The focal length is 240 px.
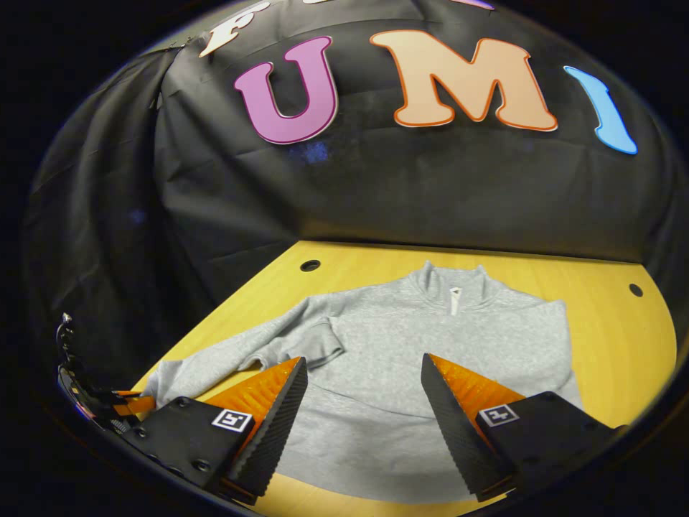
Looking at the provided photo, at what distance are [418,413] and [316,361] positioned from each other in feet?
0.57

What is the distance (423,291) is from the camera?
41.1 centimetres

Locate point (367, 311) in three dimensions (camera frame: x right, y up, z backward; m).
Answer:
(0.040, -0.109, -0.407)

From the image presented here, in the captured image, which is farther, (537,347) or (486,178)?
(486,178)

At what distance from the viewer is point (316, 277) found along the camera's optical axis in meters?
0.54

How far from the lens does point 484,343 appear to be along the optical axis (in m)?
0.27

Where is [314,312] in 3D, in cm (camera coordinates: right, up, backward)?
(-5.8, -11.6, -42.3)

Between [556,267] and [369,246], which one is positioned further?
[369,246]

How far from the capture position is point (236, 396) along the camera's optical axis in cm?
8.7

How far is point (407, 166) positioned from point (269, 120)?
1.171 feet

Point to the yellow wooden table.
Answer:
[613,337]

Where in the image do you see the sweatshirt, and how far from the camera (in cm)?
(434, 345), 30.2 cm

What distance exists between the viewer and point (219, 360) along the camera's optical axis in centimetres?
31.3

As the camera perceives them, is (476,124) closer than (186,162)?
Yes

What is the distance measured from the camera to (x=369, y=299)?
428mm

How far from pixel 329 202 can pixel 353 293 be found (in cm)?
26.5

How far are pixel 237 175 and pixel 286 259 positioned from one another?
12.37 inches

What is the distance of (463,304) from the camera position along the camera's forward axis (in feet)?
1.18

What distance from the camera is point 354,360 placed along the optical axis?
312 mm
